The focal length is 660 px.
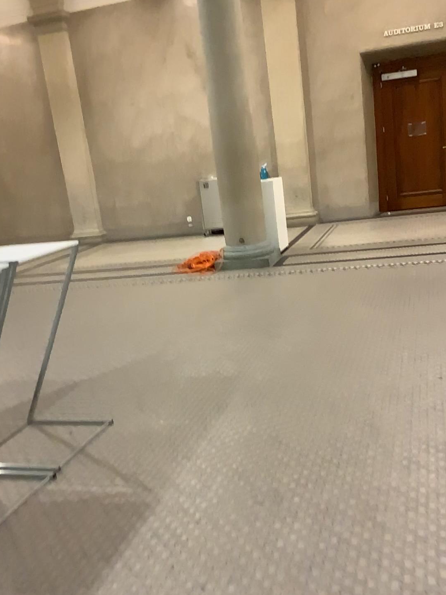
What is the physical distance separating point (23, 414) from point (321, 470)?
2.07 metres

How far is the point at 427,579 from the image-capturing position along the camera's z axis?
220cm

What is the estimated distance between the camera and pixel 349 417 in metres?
3.54

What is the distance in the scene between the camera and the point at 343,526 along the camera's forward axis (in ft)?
8.38

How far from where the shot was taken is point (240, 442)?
340 centimetres

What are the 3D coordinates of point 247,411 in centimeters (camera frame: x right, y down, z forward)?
(14, 66, 379)

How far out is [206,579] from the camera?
7.69ft

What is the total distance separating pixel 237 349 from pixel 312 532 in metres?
2.42

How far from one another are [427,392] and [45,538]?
7.17ft

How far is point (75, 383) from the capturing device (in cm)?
463

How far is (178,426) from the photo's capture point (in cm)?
369

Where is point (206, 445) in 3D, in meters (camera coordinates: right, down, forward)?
(-0.08, 0.77, 3.41)

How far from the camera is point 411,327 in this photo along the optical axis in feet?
16.0

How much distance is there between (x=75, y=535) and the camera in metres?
2.72

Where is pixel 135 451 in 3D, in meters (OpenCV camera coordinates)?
(-0.46, 0.80, 3.43)
